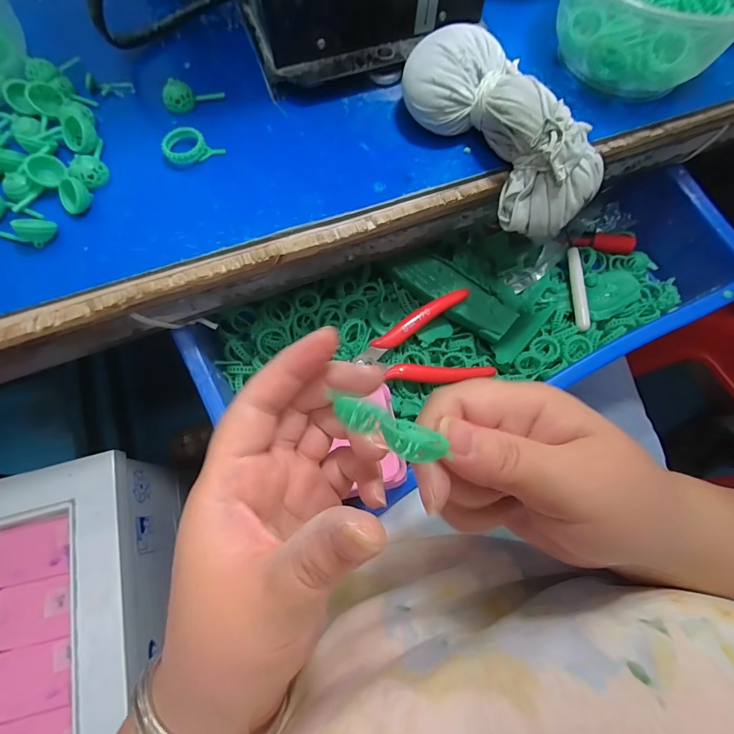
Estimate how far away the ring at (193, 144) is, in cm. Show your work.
Opposite edges: (168, 162), (224, 149)
True size ≈ 3.6 cm
Size in pixels = √((224 − 168)² + (162 − 149)²) = 57 px
Focal length ≈ 390 px
Depth = focal length × true size ÷ size in pixels = 390 × 3.6 ÷ 57 = 24.6 cm
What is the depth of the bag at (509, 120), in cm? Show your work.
Opposite edges: (413, 48), (581, 210)
True size ≈ 13.9 cm
Size in pixels = √((581 − 413)² + (210 − 48)²) = 233 px
Depth = focal length × true size ÷ size in pixels = 390 × 13.9 ÷ 233 = 23.3 cm
